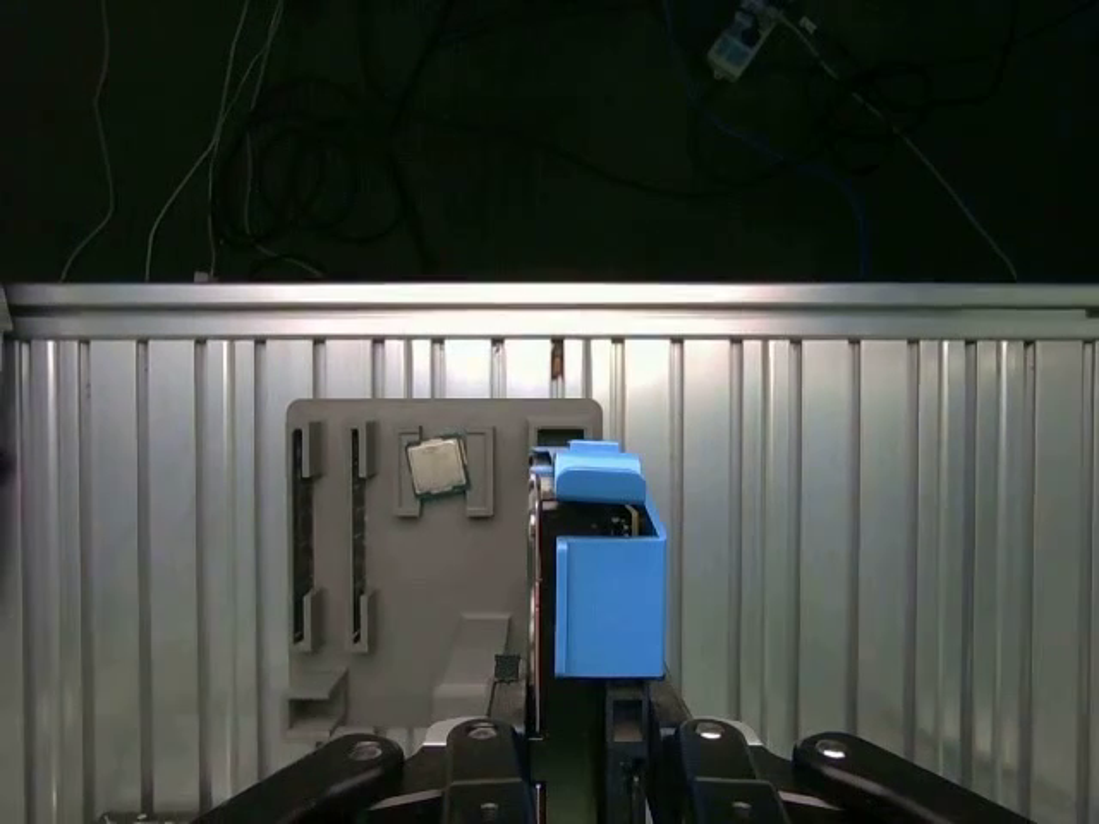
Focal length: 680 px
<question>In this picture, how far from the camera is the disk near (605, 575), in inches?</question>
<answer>4.6 inches</answer>
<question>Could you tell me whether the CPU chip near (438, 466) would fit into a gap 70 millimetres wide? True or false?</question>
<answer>true</answer>
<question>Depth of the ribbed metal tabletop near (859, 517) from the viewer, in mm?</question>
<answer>453 millimetres</answer>
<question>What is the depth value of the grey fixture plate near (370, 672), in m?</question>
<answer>0.447 metres</answer>
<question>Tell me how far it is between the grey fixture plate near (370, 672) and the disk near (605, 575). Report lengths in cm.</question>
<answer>38.0 centimetres</answer>
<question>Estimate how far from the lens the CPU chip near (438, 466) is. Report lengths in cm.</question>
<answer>43.1 centimetres</answer>
